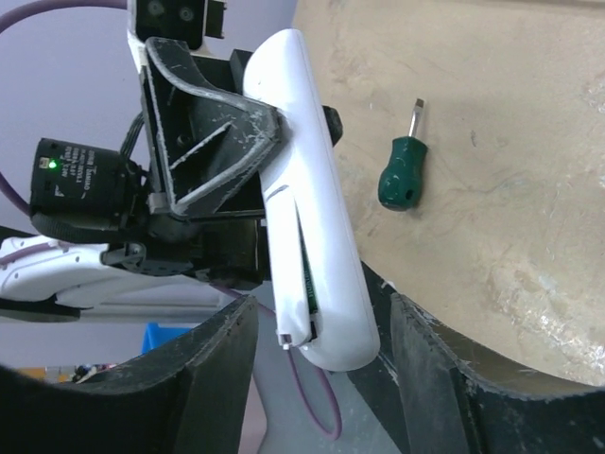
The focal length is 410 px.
How far from the camera would you say the stubby green-handled screwdriver is? Roughly is fine. -> approximately 330 mm
How far do the fingertips need to slide left or right to match up with the stubby green-handled screwdriver? Roughly is fine. -> right by 62 mm
